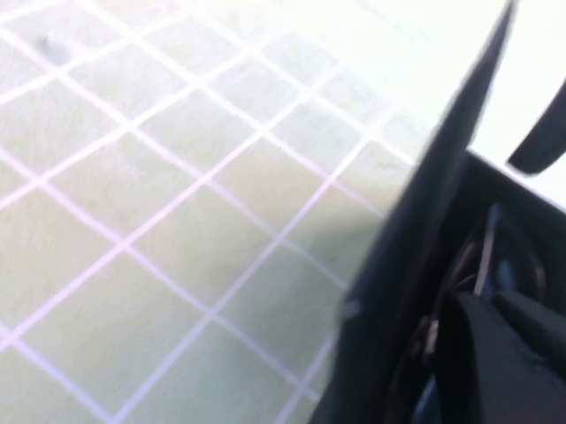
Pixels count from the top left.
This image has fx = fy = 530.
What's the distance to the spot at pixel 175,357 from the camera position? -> 17.0cm
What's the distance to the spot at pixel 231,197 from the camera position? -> 21.7cm
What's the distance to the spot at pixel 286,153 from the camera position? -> 24.5cm
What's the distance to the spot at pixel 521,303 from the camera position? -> 10.4cm
